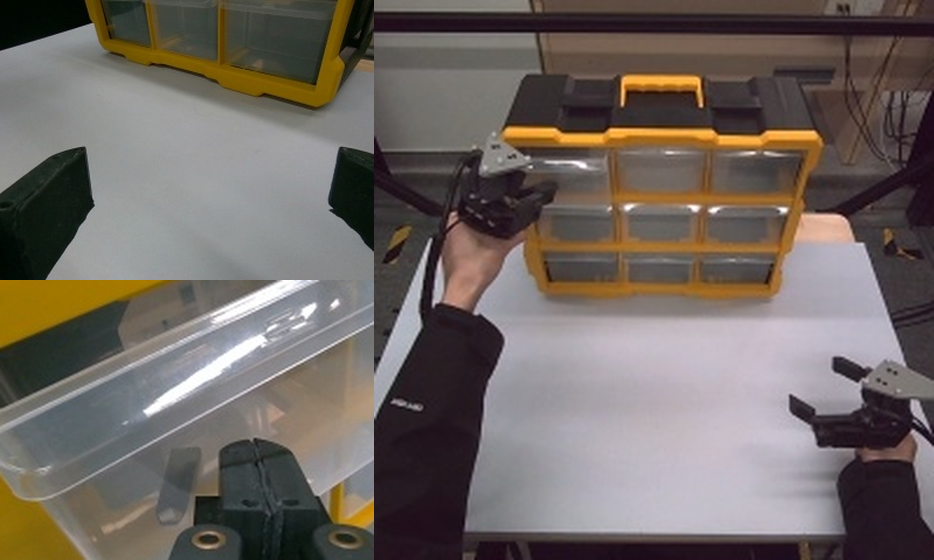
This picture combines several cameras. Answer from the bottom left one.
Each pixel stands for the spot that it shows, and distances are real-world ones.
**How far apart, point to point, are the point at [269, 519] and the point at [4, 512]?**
6.5 centimetres

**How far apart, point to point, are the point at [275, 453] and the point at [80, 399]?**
6.1 centimetres

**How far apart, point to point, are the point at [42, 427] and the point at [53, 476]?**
1.0 centimetres

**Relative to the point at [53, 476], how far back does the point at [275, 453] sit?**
3.9 centimetres

